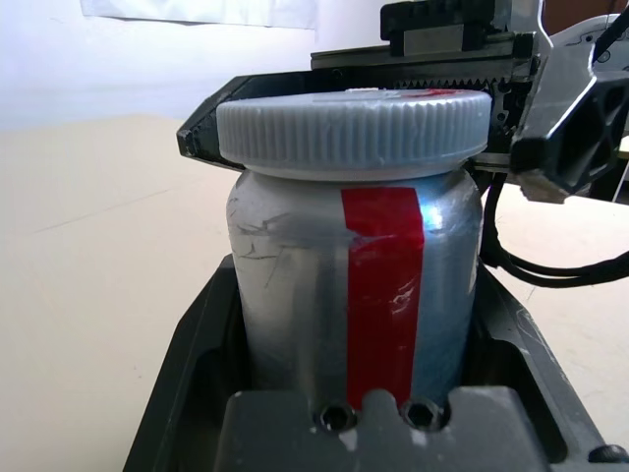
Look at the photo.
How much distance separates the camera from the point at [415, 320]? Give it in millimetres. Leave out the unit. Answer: 79
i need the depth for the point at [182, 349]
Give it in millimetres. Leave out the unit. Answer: 83
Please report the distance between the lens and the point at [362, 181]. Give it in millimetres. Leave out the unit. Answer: 72
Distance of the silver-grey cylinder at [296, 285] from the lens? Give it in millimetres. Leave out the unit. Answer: 78
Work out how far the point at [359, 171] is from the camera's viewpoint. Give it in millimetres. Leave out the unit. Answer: 70
